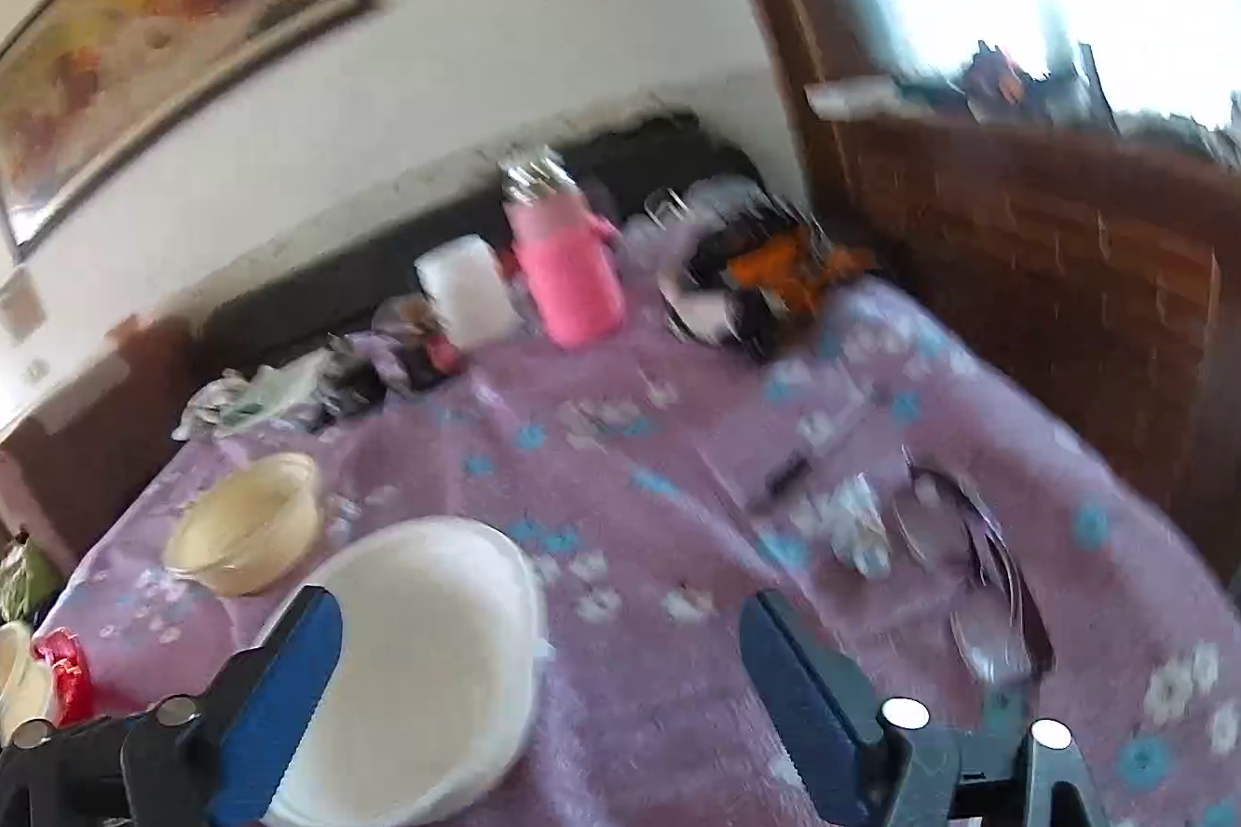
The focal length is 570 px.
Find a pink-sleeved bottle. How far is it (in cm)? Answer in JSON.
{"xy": [560, 248], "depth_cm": 50.0}
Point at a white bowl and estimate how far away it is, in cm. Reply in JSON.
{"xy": [420, 719], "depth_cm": 22.6}
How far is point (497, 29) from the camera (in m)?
1.498
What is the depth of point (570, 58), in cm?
155.2
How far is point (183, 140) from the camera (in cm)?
157.9
